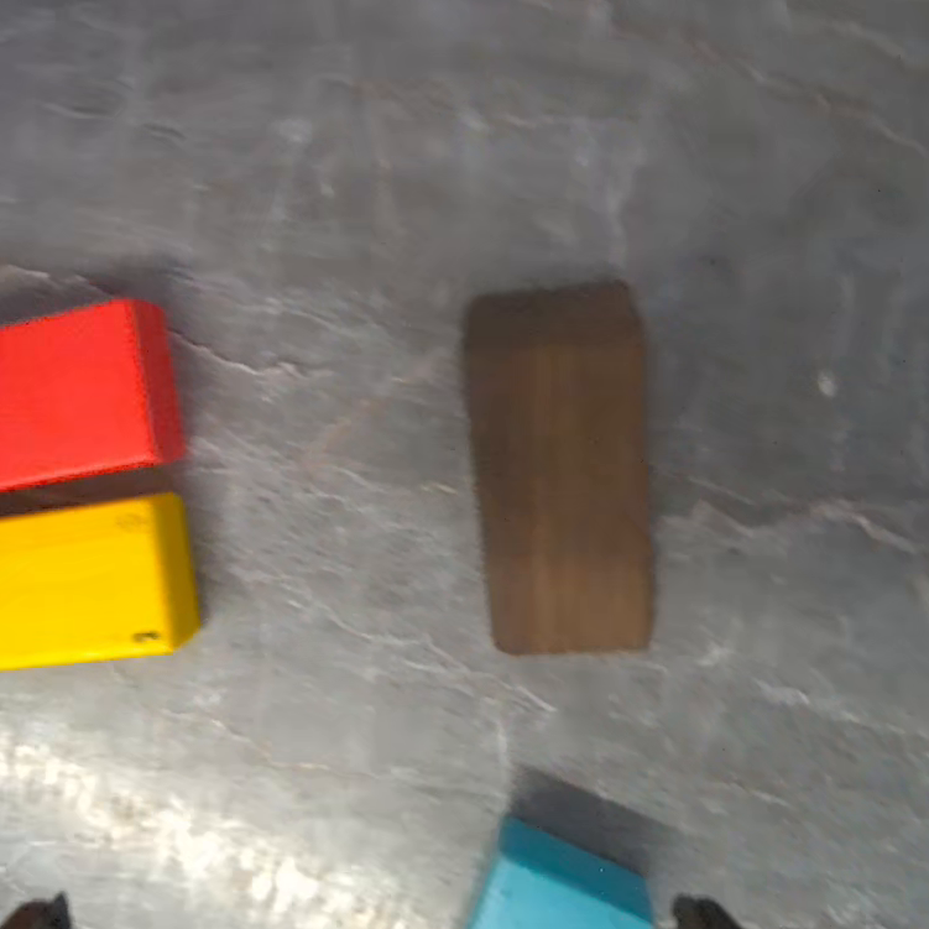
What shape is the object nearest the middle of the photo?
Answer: It is a rectangular block with slightly rounded corners.
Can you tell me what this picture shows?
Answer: Four blocks in red, yellow, brown and blue lie on a grey, marble-like surface, seen from above.
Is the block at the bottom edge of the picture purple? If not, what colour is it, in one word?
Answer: Blue
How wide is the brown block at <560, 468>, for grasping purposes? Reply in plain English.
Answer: About 0.029 meters across.
